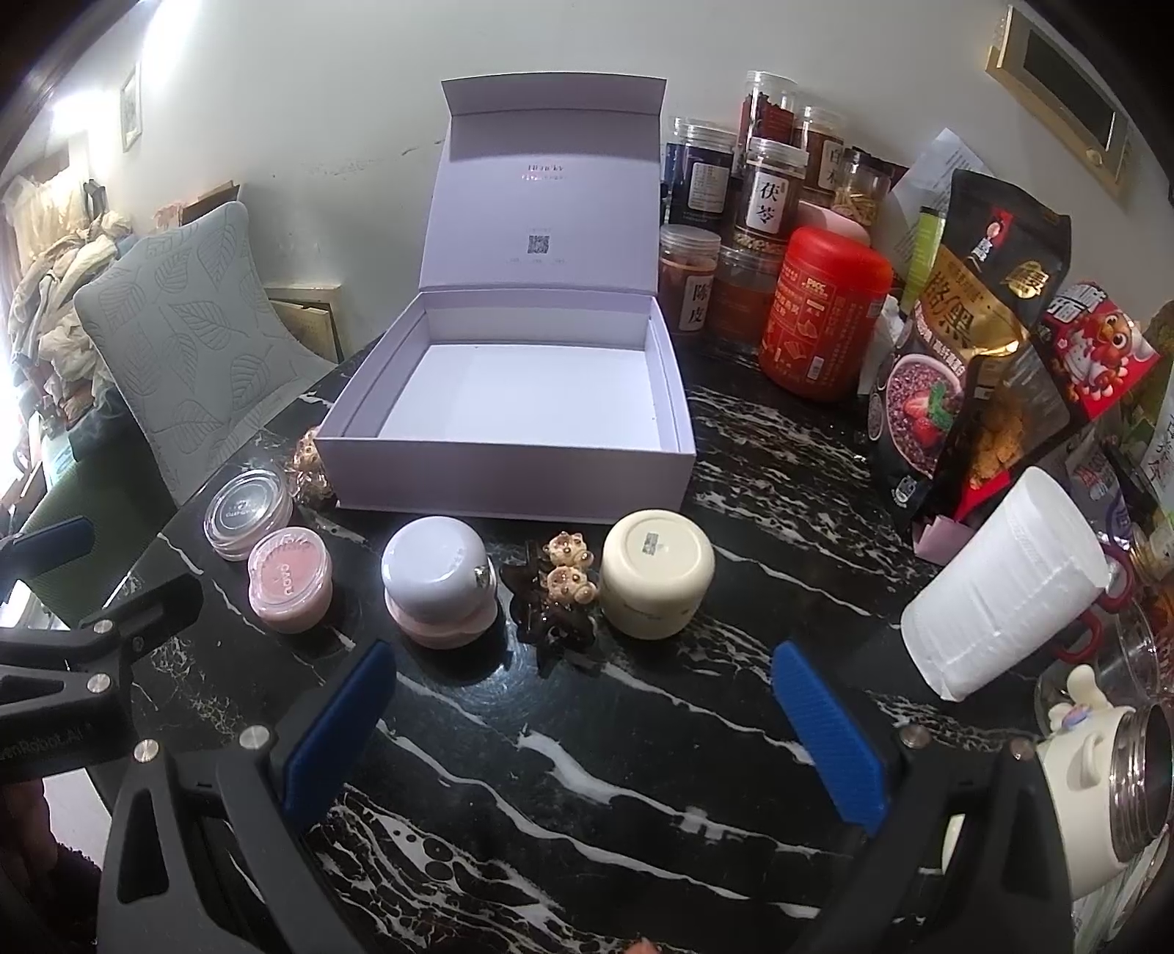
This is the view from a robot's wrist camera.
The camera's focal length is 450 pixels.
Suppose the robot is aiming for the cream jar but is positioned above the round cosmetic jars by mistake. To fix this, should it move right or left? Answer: right
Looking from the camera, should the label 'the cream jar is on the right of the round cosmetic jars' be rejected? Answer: no
